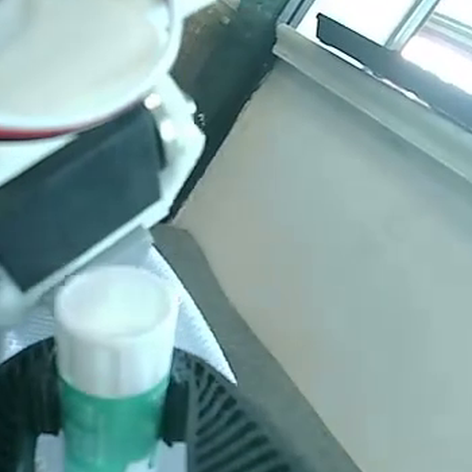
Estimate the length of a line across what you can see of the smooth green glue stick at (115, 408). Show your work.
Actual size ≈ 1.9 cm
Opposite edges: (61, 403), (163, 414)
Apparent size = √((163 - 61)² + (414 - 403)²) = 103 px
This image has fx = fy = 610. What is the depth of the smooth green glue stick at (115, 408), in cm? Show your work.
Depth = focal length · actual size / apparent size = 610 · 1.9 / 103 = 11.3 cm
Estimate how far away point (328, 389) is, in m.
0.590
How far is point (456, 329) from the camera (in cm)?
51.2
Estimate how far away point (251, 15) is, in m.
0.757
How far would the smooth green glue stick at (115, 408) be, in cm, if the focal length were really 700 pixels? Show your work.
Depth = focal length · actual size / apparent size = 700 · 1.9 / 103 = 12.9 cm
